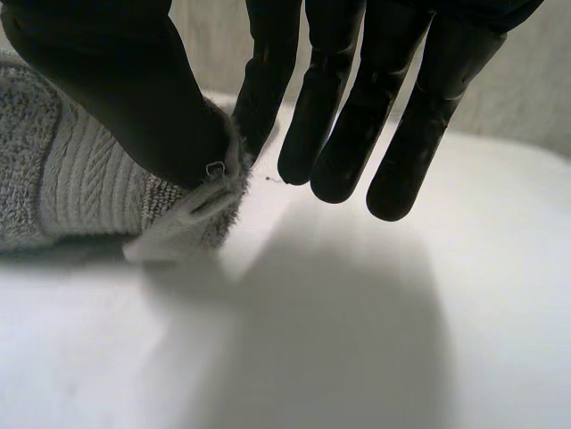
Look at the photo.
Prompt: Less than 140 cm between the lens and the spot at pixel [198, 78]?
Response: Yes

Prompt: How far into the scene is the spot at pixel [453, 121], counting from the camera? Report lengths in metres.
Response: Around 0.594 m

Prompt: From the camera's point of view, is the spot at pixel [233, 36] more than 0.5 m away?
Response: Yes

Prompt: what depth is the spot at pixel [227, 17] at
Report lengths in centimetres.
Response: Around 60.5 cm

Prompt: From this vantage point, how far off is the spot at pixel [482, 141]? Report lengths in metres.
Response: Around 0.565 m

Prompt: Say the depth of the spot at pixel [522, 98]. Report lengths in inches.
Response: Around 22.0 in

